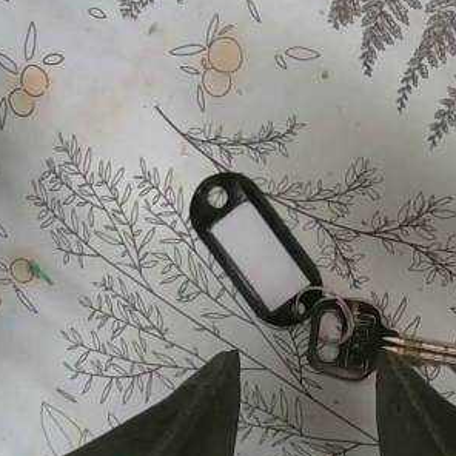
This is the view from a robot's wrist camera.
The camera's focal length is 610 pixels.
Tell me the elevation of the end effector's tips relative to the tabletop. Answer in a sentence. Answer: The tool tip's height over the tabletop is 2.6 cm.
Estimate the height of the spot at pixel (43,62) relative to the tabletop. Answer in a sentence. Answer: The spot at pixel (43,62) is 0.0 cm above the tabletop.
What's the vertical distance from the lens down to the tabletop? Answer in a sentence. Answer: The lens's height over the tabletop is 16.6 cm.
